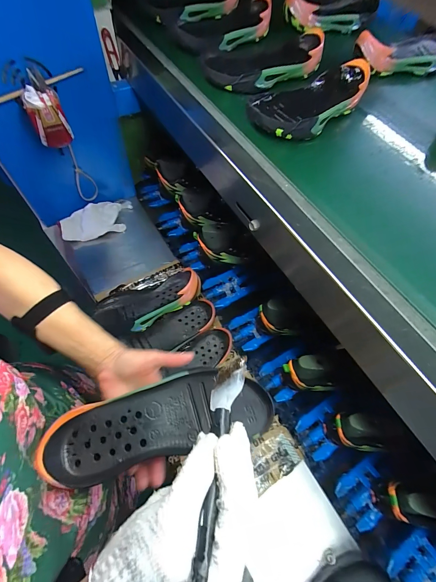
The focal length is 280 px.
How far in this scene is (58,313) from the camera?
1.228 ft

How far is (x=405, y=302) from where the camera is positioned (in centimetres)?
32.8

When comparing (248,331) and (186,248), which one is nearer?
(248,331)

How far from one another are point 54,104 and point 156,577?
723 mm

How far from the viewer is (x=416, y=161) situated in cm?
46.1

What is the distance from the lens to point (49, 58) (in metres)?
0.781

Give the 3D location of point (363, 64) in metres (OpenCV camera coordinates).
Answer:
(0.255, -0.397, 0.487)

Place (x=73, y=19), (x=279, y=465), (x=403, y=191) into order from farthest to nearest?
(x=73, y=19) → (x=279, y=465) → (x=403, y=191)

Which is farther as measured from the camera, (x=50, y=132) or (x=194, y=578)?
(x=50, y=132)

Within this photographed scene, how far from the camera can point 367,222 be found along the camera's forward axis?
0.387 metres

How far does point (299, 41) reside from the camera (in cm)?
56.3

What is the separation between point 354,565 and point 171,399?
0.478 metres

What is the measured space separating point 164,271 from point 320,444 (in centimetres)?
56.5

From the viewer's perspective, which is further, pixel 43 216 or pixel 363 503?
pixel 43 216

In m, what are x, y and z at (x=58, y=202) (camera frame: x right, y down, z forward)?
(-0.453, -0.253, 0.792)

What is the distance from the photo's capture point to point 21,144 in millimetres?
683

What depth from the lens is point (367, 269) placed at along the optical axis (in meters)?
0.350

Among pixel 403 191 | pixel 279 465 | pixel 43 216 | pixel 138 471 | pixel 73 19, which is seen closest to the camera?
pixel 138 471

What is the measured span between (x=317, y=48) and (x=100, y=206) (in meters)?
0.629

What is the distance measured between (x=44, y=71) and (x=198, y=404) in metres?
0.685

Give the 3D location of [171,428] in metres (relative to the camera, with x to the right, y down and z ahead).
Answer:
(-0.057, 0.169, 0.341)

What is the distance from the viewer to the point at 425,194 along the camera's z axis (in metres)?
0.423

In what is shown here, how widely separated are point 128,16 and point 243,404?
837mm
